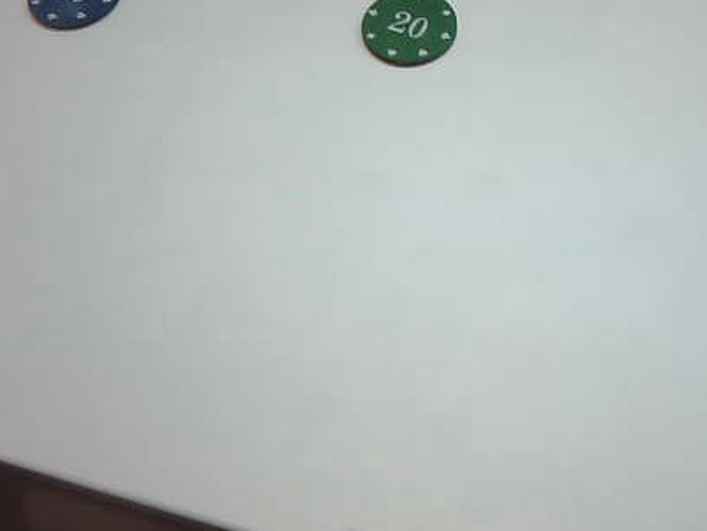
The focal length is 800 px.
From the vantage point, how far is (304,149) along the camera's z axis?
0.986 ft

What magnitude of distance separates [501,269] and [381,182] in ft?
0.180

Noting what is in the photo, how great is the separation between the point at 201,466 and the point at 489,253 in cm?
11.5

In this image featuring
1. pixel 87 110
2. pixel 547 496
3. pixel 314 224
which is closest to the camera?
pixel 547 496

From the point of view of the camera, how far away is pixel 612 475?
0.771ft

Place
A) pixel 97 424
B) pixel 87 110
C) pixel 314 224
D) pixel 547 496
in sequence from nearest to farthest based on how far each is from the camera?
1. pixel 547 496
2. pixel 97 424
3. pixel 314 224
4. pixel 87 110

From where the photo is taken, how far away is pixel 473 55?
1.023ft

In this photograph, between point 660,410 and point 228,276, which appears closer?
point 660,410

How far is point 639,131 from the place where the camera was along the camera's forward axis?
28.8 cm

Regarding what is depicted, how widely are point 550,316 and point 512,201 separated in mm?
45

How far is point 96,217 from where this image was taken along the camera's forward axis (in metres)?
0.297

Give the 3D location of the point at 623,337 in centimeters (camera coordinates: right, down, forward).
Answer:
(8.7, 2.3, 25.3)

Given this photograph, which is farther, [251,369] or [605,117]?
[605,117]

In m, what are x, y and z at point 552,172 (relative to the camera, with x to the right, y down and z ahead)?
(0.072, -0.034, 0.284)

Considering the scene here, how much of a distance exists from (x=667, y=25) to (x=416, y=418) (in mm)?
187

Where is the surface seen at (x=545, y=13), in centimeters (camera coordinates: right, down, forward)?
(7.8, -10.2, 31.8)

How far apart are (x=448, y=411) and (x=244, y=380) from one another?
0.217 feet

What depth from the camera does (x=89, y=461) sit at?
0.256 m

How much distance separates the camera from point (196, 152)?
12.00 inches

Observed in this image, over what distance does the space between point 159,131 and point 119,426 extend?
11.3 centimetres

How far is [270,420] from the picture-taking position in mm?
255

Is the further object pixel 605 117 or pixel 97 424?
pixel 605 117

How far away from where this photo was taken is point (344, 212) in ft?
0.939
